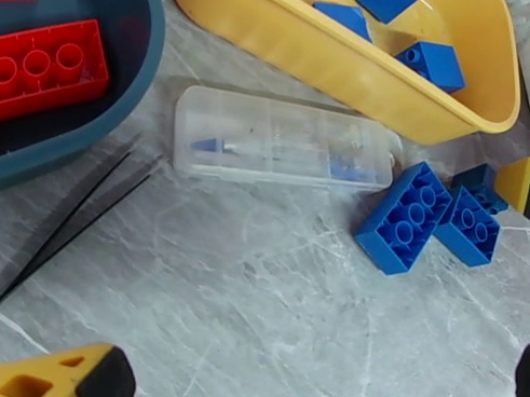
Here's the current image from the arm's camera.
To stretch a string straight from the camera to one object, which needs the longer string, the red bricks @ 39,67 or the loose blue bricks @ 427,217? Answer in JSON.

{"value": "the loose blue bricks"}

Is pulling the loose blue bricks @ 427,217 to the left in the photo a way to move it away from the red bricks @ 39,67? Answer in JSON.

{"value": "no"}

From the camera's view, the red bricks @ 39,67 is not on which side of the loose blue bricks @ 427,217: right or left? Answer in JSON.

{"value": "right"}

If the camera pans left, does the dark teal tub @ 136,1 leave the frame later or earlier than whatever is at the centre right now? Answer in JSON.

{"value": "later"}

